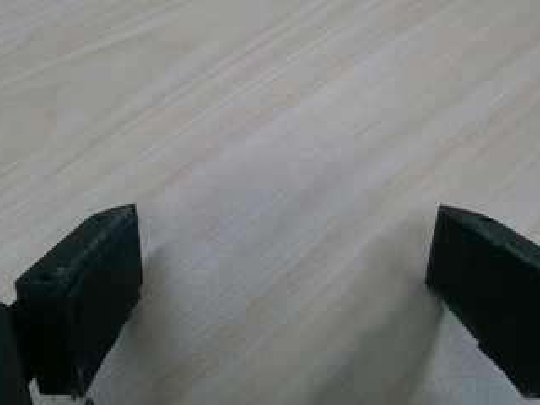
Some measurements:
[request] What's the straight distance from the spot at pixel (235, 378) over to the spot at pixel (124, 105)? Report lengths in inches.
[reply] Around 4.0 inches, point to point.
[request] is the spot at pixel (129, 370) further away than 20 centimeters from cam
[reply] nope
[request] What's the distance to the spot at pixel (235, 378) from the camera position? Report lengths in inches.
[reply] Roughly 3.8 inches from the viewpoint.
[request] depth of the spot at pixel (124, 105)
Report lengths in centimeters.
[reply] Approximately 13.5 centimeters.
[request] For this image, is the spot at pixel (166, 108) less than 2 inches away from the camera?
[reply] nope
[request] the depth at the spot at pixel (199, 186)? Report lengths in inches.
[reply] 4.7 inches or so.
